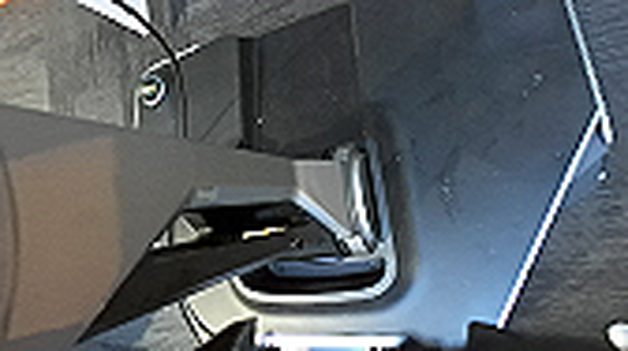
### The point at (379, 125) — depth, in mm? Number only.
411

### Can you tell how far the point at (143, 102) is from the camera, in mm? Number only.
583

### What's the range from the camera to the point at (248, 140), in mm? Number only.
502

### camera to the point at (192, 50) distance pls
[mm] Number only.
565

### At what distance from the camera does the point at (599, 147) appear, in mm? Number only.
328

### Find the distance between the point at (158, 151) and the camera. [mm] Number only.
141

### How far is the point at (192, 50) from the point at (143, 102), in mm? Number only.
129

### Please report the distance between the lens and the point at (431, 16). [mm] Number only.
405

